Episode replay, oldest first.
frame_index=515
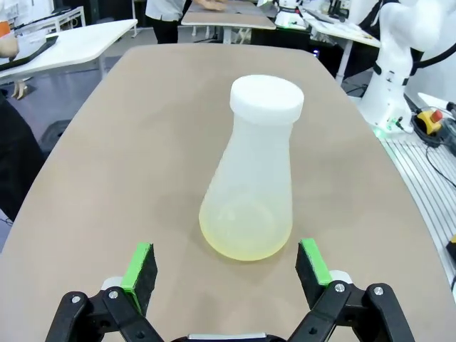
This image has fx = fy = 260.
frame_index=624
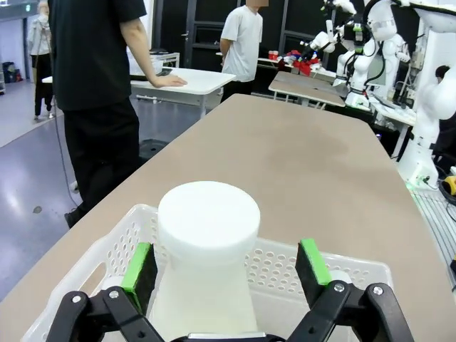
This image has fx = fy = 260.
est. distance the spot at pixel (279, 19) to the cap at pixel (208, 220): 194.9 inches
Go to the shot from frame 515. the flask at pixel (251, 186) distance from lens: 7.6 inches
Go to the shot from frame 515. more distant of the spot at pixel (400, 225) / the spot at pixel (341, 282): the spot at pixel (400, 225)
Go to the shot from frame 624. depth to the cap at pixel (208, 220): 4.6 inches
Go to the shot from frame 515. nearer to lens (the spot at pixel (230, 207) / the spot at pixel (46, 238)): the spot at pixel (230, 207)
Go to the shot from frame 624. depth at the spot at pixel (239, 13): 70.0 inches
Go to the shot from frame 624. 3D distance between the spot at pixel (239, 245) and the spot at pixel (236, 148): 19.8 inches
